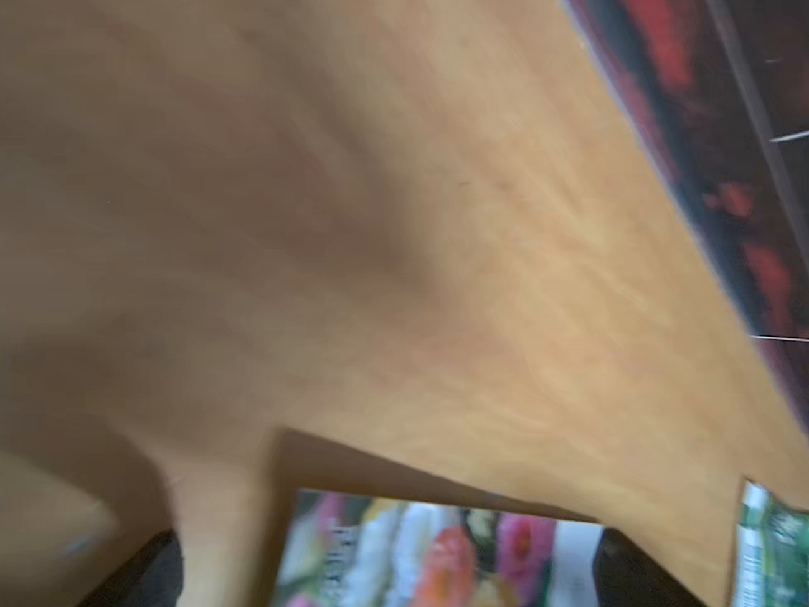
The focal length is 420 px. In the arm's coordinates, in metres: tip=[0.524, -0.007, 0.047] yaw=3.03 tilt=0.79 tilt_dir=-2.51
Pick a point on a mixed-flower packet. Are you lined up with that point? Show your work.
Mixed-flower packet: at (421, 592)
Spot straight below the gripper: (310, 500)
Gap right in the image: about 0.042 m
Gap up in the image: about -0.039 m
Image right, in the arm's axes = (cos(yaw), sin(yaw)) = (cos(3.03), sin(3.03)) = (-0.994, 0.111)
Image up, in the arm's axes = (-sin(yaw), cos(yaw)) = (-0.111, -0.994)
Move = gap right * image right + gap up * image up = 0.042 * (-0.994, 0.111) + (-0.039) * (-0.111, -0.994) = (-0.037, 0.043) m
Goal = tip + move = (0.524, -0.007) + (-0.037, 0.043) = (0.487, 0.036) m
Length of the move = sqrt((-0.037)^2 + 0.043^2) = 0.057 m
Lined up (within 0.02 m)? 0.057 >= 0.02, so no
